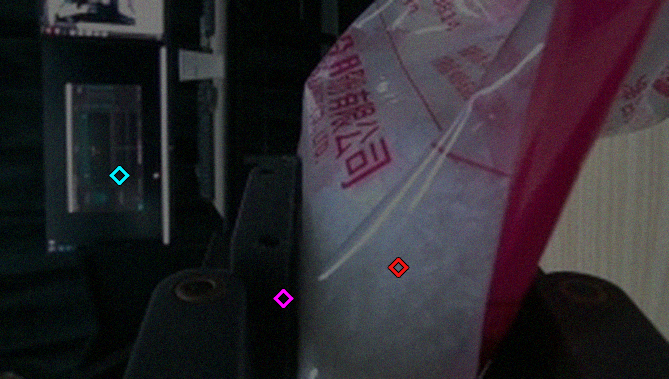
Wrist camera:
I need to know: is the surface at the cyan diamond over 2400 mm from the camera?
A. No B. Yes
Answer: A. No
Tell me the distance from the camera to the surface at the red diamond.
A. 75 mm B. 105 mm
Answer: A. 75 mm
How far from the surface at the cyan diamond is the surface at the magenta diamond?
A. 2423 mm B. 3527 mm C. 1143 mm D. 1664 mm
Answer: D. 1664 mm
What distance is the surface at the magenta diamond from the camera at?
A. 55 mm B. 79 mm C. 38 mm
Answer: B. 79 mm
